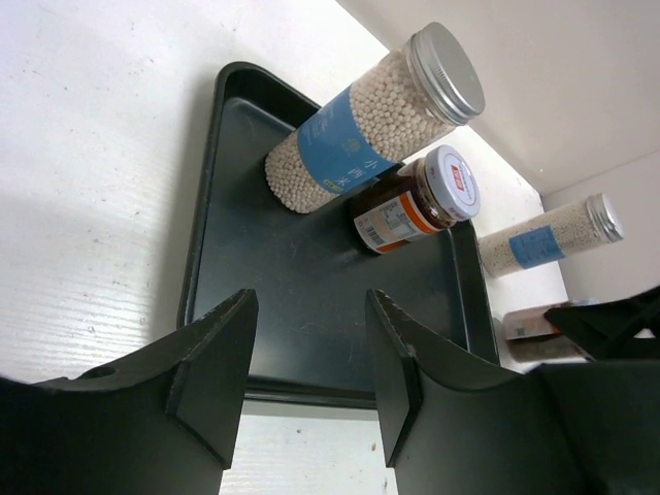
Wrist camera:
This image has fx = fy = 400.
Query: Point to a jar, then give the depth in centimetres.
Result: (413, 211), 31 cm
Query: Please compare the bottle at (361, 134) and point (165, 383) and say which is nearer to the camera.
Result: point (165, 383)
